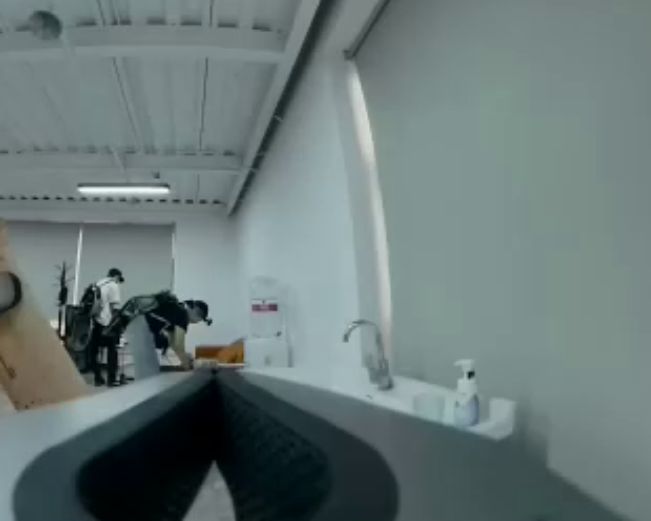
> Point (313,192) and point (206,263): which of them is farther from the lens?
Point (206,263)
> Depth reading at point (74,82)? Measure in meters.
1.76 meters
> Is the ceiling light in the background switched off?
No, the ceiling light is switched on.
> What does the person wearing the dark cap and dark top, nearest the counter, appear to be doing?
Bending forward over a work area
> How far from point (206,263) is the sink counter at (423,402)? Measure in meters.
4.47 meters
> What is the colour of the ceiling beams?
White
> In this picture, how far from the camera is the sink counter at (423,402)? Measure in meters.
0.83 meters
